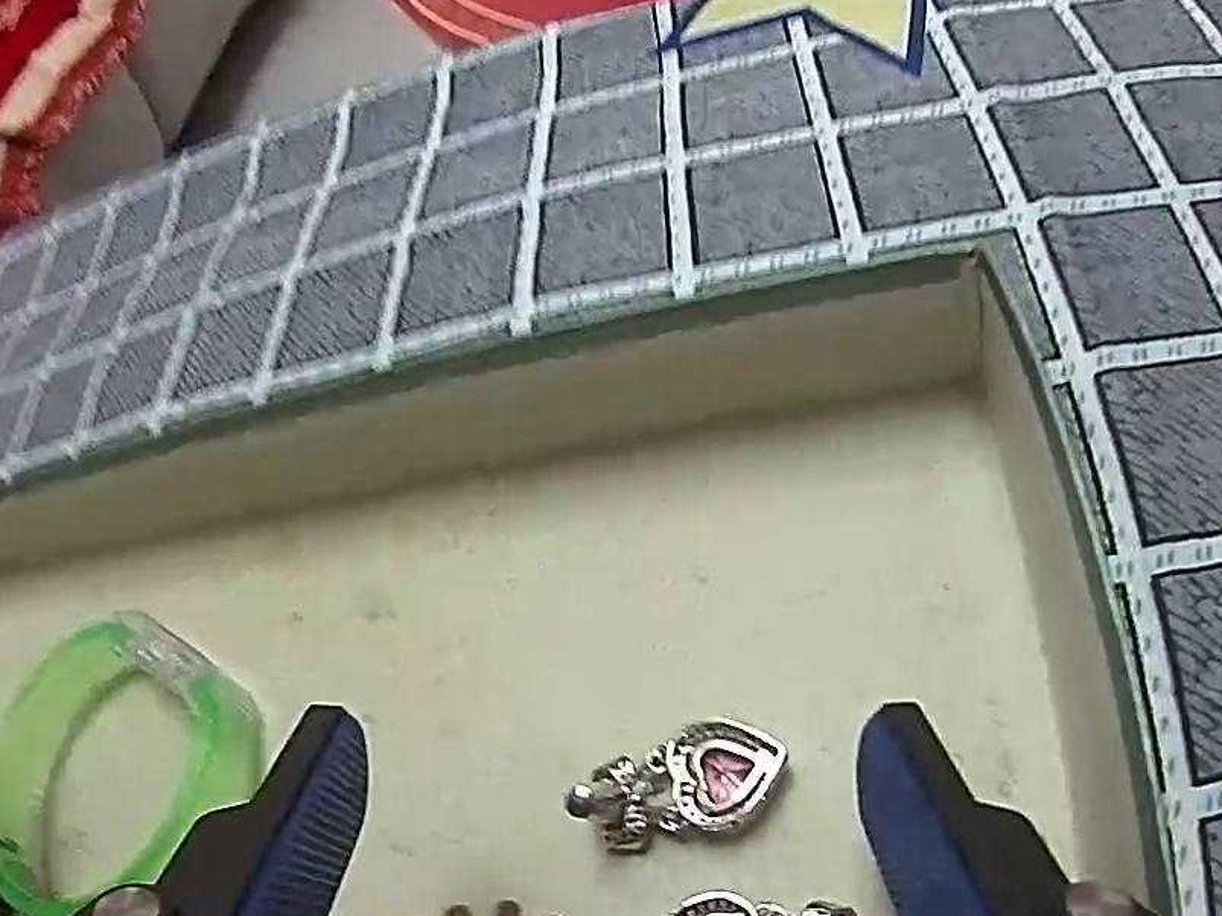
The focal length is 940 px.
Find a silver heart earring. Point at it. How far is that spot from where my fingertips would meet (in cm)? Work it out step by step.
Where the fingertips would meet: pixel (615, 745), depth ≈ 12.9 cm
Silver heart earring: pixel (712, 776), depth ≈ 14.5 cm
Forward = object depth - fingertip depth = 14.5 - 12.9 = 1.6 cm
Right of the fingertips ≈ 1.6 cm
Down from the fingertips ≈ 1.0 cm
Straight-line distance = √(forward² + right² + down²) = √(1.6² + 1.6² + 1.0²) = 2.5 cm
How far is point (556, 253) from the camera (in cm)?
22.9
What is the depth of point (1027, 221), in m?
0.188
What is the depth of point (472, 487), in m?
0.194
